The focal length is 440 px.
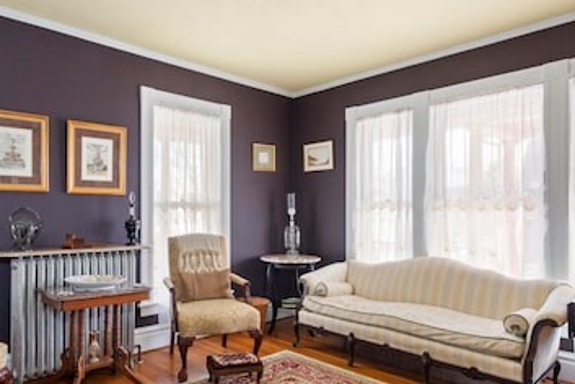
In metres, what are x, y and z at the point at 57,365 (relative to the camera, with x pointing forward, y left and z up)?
(3.03, 1.76, -1.33)

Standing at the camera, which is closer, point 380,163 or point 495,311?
point 495,311

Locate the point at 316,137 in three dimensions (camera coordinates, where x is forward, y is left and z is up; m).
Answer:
(5.34, -0.31, 0.62)

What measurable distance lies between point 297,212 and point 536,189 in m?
2.51

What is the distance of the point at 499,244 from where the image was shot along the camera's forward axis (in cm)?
394

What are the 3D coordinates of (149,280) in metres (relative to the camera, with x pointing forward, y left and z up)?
(3.85, 1.29, -0.83)

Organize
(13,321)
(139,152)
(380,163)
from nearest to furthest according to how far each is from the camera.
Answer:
1. (13,321)
2. (139,152)
3. (380,163)

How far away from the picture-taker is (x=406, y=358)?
3561 millimetres

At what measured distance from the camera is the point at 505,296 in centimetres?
364

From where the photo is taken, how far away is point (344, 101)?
5.12 meters

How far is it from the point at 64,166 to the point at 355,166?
9.75 feet

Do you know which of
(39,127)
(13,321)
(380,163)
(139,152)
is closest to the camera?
(13,321)

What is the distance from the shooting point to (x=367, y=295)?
4.33 m

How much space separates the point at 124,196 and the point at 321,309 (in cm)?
206

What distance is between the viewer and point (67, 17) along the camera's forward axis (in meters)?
3.31

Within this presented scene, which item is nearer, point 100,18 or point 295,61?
point 100,18

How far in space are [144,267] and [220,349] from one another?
1064 mm

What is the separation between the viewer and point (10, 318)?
2.88 metres

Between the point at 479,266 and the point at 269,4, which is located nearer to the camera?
the point at 269,4

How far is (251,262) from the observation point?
498 centimetres

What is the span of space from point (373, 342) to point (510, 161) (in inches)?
73.8

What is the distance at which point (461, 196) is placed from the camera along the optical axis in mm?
4174

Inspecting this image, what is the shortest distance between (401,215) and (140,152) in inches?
103
